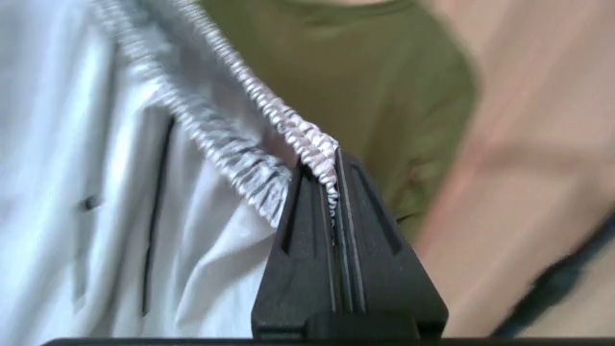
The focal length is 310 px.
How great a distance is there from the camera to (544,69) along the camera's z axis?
50.2 cm

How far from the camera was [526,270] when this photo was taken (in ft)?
2.025

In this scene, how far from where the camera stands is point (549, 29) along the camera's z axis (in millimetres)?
482

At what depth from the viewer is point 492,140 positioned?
1.869ft

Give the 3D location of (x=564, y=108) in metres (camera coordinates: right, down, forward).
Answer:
(0.424, -0.111, 0.505)

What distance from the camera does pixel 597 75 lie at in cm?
47.5

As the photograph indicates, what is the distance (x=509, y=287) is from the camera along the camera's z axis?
2.108 ft

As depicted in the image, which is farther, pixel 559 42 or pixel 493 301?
pixel 493 301

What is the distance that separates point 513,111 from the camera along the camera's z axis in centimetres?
54.0

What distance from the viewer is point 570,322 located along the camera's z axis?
60.9cm

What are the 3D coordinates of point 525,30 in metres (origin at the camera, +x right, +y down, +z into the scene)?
(0.354, -0.235, 0.496)

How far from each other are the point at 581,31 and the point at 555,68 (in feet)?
0.188

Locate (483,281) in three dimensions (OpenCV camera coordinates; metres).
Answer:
(0.382, 0.226, 0.665)

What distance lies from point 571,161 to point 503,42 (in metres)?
0.235

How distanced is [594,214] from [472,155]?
0.220 m

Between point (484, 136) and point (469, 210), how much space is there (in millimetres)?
152

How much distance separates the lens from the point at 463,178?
0.613 m

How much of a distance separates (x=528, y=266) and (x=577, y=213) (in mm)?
136

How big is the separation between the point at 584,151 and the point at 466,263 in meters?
0.302
